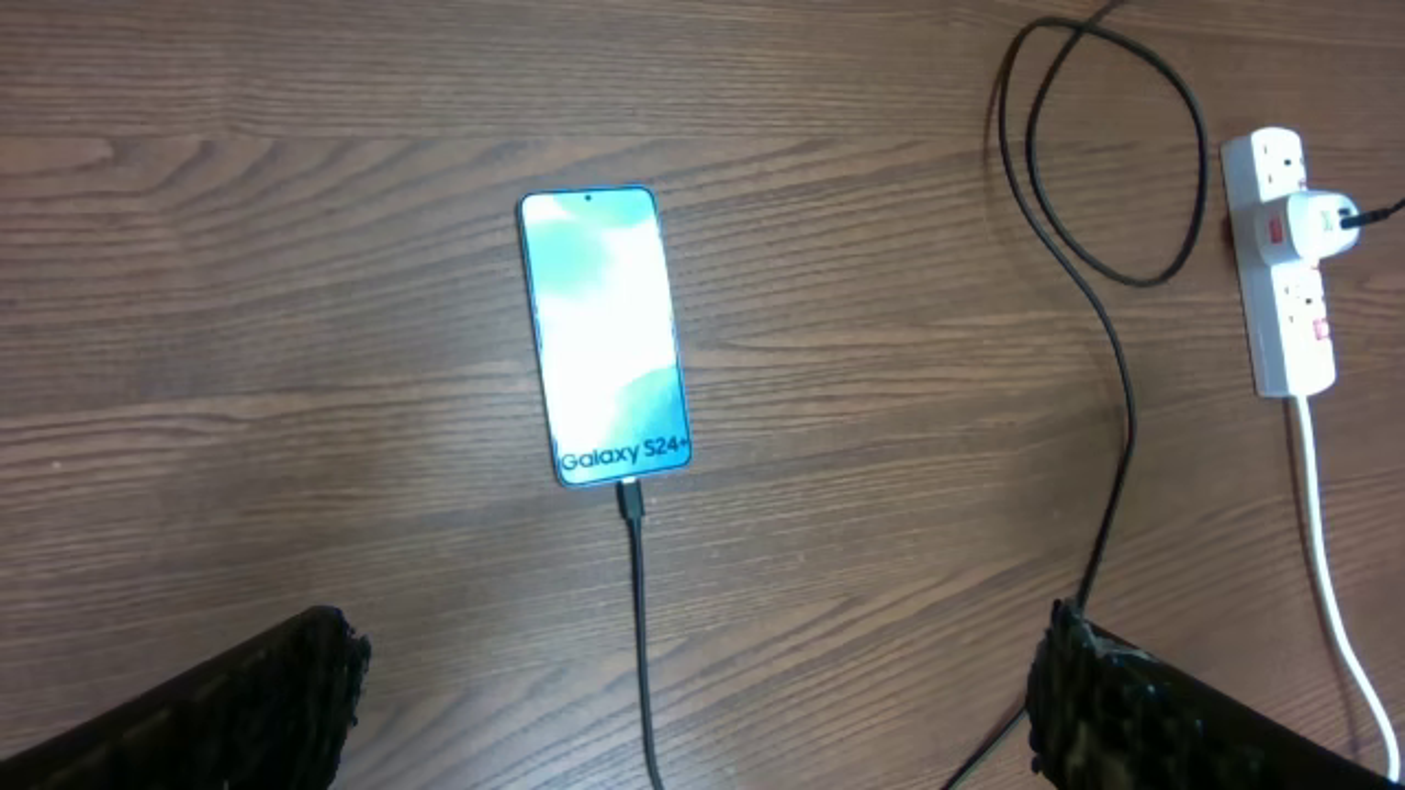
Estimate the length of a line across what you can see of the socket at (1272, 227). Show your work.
Actual span ≈ 20.4 cm
Endpoints: (1258, 129), (1298, 394)
Apparent span = sqrt((1298 - 1258)^2 + (394 - 129)^2) = 268 px
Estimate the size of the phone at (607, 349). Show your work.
Actual span ≈ 15.6 cm
Endpoints: (584, 190), (626, 477)
Apparent span = sqrt((626 - 584)^2 + (477 - 190)^2) = 290 px
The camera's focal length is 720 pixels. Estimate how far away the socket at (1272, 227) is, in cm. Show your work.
Depth = focal length * actual span / apparent span = 720 * 20.4 / 268 = 54.8 cm
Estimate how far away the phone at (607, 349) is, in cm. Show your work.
Depth = focal length * actual span / apparent span = 720 * 15.6 / 290 = 38.7 cm
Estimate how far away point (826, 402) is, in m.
0.436
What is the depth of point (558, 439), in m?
0.375
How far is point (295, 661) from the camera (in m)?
0.083
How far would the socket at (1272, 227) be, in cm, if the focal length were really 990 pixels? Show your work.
Depth = focal length * actual span / apparent span = 990 * 20.4 / 268 = 75.4 cm
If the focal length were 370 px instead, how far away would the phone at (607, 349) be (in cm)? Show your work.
Depth = focal length * actual span / apparent span = 370 * 15.6 / 290 = 19.9 cm
